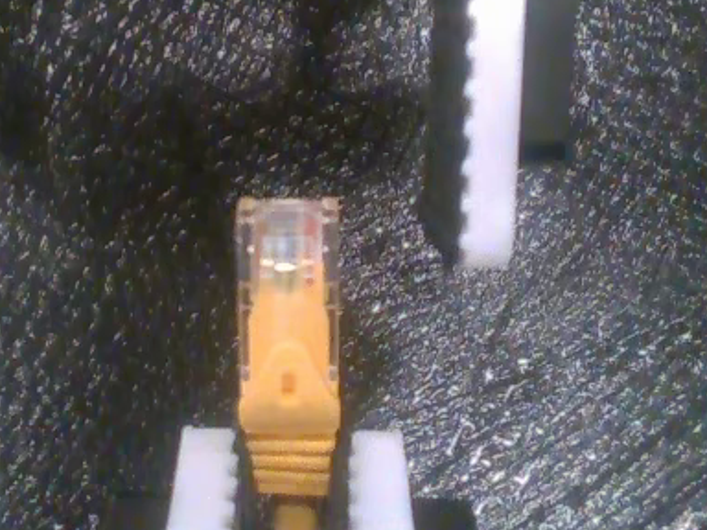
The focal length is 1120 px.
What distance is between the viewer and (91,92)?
39.0 centimetres

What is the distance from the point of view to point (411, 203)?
15.36 inches

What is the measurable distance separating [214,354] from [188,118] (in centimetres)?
8.3

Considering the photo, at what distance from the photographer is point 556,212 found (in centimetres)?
39.1

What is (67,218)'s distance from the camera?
0.389 meters

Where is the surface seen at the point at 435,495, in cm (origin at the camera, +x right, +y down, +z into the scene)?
(2.7, 7.8, 38.5)

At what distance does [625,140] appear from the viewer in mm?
392

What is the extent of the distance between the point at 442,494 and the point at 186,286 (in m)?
0.112

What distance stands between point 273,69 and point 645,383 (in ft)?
0.548

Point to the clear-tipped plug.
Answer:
(286, 264)

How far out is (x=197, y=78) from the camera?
39.1 cm

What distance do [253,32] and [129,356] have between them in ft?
0.398

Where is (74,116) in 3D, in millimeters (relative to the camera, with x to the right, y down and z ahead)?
(-98, -52, 390)

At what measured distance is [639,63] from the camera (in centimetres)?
39.2

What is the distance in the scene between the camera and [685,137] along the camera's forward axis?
0.392 meters
